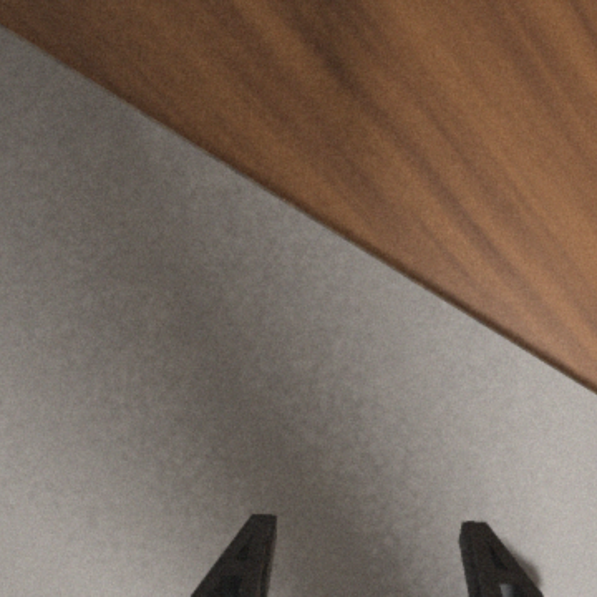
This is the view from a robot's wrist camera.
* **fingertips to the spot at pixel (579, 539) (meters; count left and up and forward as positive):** (-0.081, -0.073, 0.054)
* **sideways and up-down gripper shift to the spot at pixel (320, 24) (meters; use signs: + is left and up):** (0.011, 0.101)
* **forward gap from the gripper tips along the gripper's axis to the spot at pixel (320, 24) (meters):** 0.045
